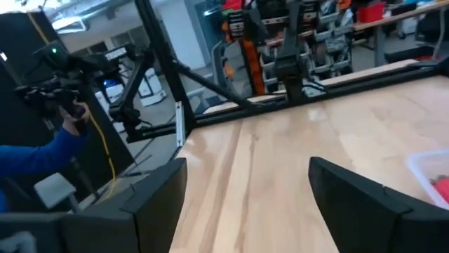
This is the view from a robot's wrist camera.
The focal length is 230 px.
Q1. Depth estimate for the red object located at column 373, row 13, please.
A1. Roughly 2001 mm from the viewpoint.

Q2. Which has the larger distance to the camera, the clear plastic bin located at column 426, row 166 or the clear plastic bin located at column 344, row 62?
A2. The farther one is the clear plastic bin located at column 344, row 62.

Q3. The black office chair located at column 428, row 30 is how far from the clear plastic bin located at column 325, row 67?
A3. About 1299 mm.

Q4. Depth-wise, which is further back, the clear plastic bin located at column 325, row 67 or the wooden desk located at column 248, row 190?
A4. The clear plastic bin is further.

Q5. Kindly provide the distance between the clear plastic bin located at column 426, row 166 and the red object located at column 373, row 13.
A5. Around 2253 mm, point to point.

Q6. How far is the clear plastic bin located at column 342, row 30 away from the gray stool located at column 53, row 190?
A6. Around 2313 mm, point to point.

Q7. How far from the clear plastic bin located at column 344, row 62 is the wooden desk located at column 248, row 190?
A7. About 2117 mm.

